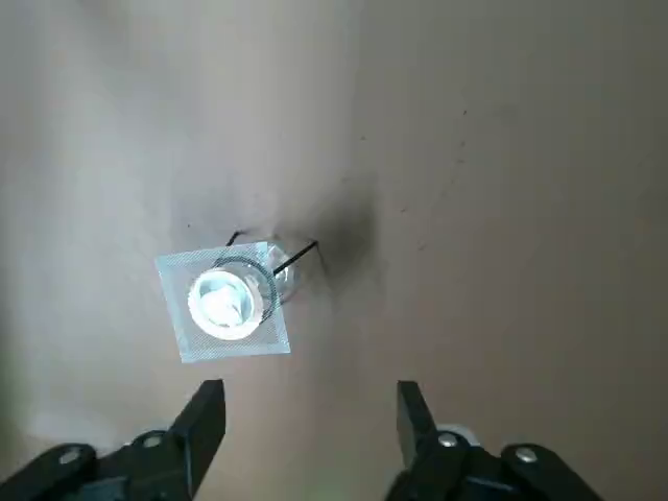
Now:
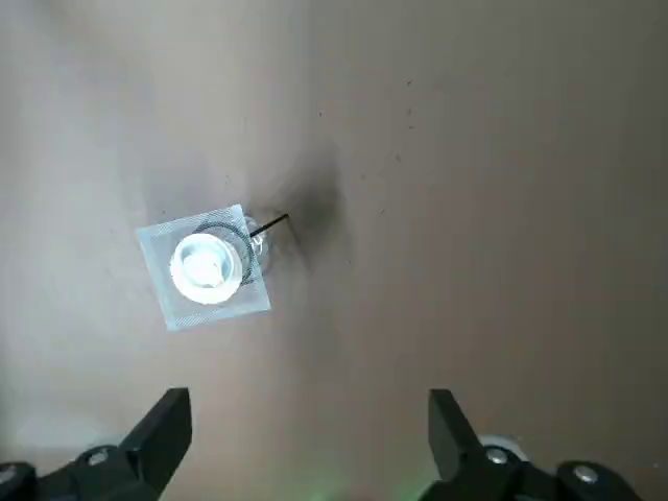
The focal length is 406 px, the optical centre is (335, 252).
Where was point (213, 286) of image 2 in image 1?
[230, 326]
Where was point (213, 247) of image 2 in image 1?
[233, 287]
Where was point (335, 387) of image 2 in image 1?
[351, 422]
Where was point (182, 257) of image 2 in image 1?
[200, 293]
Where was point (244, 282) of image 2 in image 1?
[264, 323]
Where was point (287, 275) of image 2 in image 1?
[311, 304]
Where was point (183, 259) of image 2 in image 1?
[201, 295]
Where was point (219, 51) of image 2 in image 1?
[258, 60]
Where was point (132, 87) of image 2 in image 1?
[162, 92]
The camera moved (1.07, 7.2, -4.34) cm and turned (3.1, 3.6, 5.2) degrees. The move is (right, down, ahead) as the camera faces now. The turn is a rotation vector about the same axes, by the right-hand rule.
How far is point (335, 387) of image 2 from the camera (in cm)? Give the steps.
Same point in image 1: (351, 422)
Lens distortion: small
Corrected for the turn = (351, 422) rotated by (-3.1, -3.6, -5.2) degrees = (342, 447)
Shift in y = 447 − 387 = 60 px
Pixels from centre = 447 − 252 = 195 px
Depth = (focal length × move down − pixels from centre × move ahead) / shift = (406 × 7.2 − 195 × (-4.34)) / 60 = (2923.2 − (-846.3)) / 60 = 3769.5 / 60 = 62.8 cm
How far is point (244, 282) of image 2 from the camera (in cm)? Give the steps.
Same point in image 1: (264, 323)
Lens distortion: small
Corrected for the turn = (264, 323) rotated by (-3.1, -3.6, -5.2) degrees = (244, 354)
Shift in y = 354 − 282 = 72 px
Pixels from centre = 354 − 252 = 102 px
Depth = (focal length × move down − pixels from centre × move ahead) / shift = (406 × 7.2 − 102 × (-4.34)) / 72 = (2923.2 − (-442.68)) / 72 = 3365.88 / 72 = 46.7 cm
